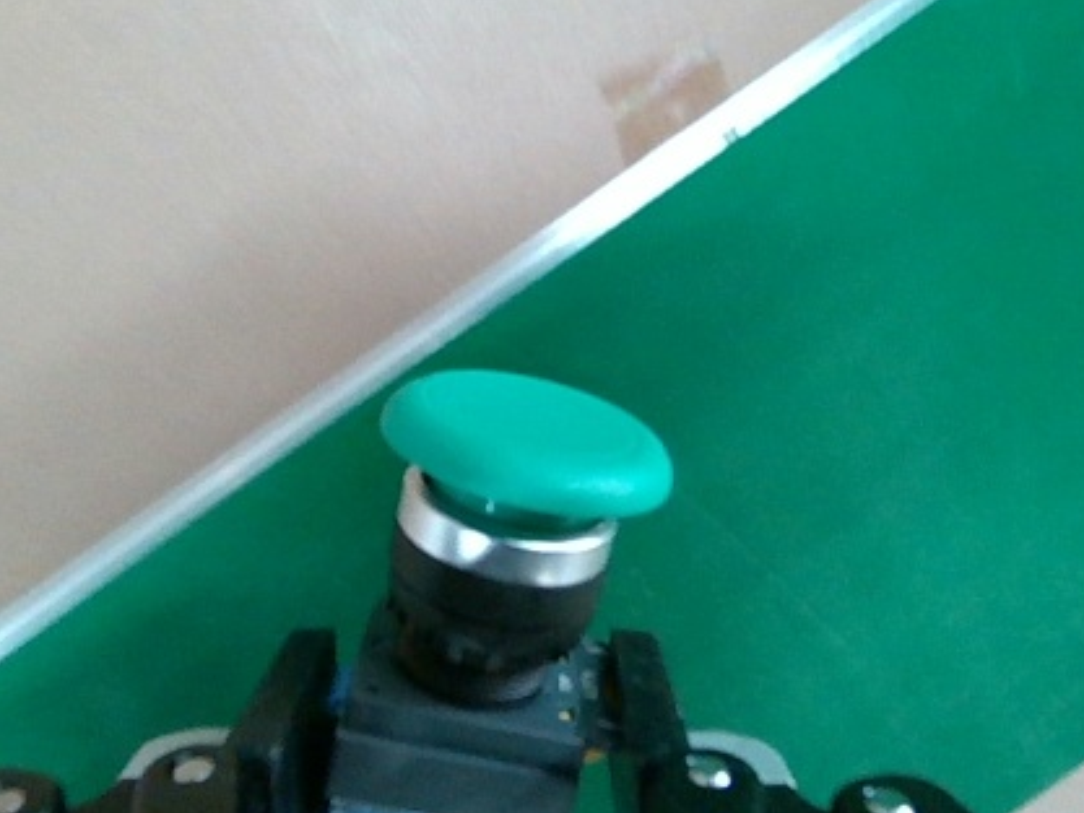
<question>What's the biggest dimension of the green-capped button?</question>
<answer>Approximately 3.8cm.</answer>
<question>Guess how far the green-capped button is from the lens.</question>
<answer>Approximately 12.6cm.</answer>
